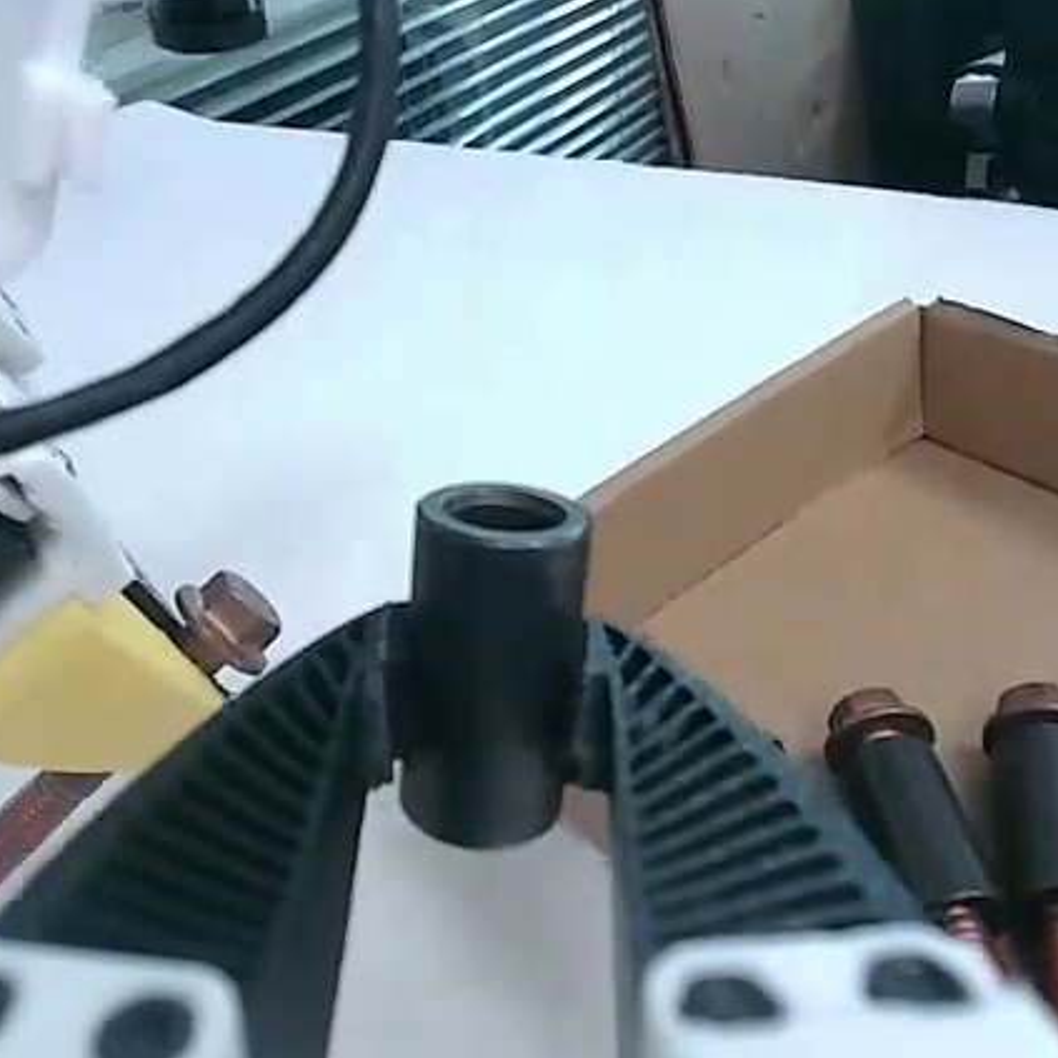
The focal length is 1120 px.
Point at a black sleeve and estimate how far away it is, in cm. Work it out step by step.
Pixel: (496, 649)
Opposite edges: (472, 845), (510, 485)
Apparent size = sqrt((510 - 472)^2 + (845 - 485)^2) = 362 px
Actual size: about 4.1 cm
Depth = focal length * actual size / apparent size = 1120 * 4.1 / 362 = 12.7 cm
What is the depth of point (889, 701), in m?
0.239
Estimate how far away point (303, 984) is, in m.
0.089
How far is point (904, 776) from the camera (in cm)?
22.5
